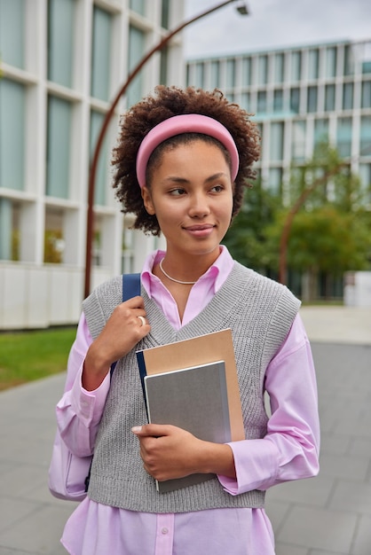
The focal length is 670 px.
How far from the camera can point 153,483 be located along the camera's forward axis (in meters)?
1.48

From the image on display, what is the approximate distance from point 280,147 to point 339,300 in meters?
13.9

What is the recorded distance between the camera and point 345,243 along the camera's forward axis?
3909 centimetres

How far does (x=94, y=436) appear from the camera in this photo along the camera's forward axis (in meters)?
1.62

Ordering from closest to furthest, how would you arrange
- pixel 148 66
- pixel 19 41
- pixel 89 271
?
pixel 89 271 → pixel 19 41 → pixel 148 66

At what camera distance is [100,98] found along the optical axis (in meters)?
19.6

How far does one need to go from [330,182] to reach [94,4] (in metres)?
28.1

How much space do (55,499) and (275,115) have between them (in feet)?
179

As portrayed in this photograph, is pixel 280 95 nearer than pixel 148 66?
No

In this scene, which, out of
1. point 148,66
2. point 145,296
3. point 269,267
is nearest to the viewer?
point 145,296

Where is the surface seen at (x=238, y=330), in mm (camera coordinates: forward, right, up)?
(1495, 118, -118)

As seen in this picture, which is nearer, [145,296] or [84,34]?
[145,296]

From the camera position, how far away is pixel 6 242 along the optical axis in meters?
16.9

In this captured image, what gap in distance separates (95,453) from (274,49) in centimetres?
5989

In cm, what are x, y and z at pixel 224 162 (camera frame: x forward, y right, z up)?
(155, 9, 27)

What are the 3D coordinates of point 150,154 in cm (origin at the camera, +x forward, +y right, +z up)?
(158, -8, 29)

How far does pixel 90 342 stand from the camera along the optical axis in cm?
164

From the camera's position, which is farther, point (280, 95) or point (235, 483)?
point (280, 95)

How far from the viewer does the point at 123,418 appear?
4.98 ft

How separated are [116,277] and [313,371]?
536 mm

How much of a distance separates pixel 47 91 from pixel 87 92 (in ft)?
4.19

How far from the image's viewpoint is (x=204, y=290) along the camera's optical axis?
1.59 meters

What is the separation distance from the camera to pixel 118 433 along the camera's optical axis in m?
1.53
